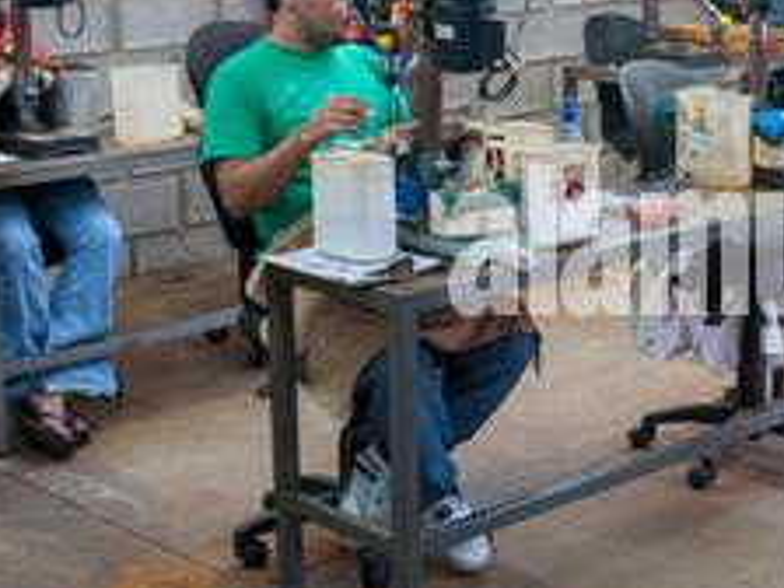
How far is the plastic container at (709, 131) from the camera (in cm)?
304.1
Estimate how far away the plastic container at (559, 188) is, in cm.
268.9
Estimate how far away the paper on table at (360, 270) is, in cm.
257.0
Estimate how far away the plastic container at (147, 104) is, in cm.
374.9
